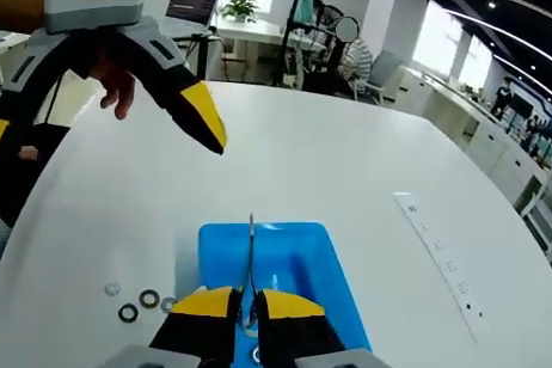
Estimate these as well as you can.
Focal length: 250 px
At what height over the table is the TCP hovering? 4.0 inches
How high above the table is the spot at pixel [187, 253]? 0.0 inches
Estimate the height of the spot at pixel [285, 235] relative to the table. 1.6 inches
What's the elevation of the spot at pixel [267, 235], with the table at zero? 1.6 inches
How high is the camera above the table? 8.9 inches
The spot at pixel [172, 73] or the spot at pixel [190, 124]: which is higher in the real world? the spot at pixel [172, 73]
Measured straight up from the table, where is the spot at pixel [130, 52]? 7.3 inches
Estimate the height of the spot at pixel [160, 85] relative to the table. 6.6 inches
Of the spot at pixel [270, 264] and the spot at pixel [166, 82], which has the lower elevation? the spot at pixel [270, 264]
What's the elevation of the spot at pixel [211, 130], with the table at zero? 5.9 inches
